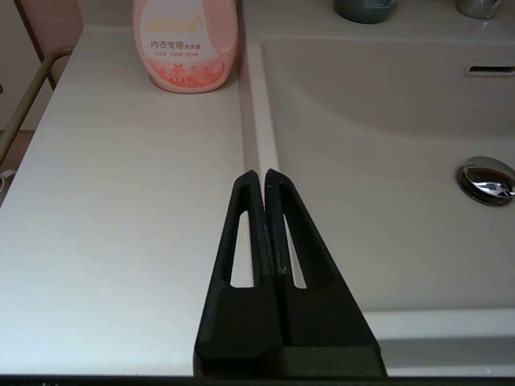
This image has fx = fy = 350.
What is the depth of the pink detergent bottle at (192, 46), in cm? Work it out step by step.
Real size ~ 11.5 cm
Edges: (136, 46), (236, 46)
Size in the image = 236 - 136 = 100 px
Depth = focal length * real size / size in the image = 350 * 11.5 / 100 = 40.2 cm
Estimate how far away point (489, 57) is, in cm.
45.1
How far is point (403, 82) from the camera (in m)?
0.47
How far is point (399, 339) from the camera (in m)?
0.21
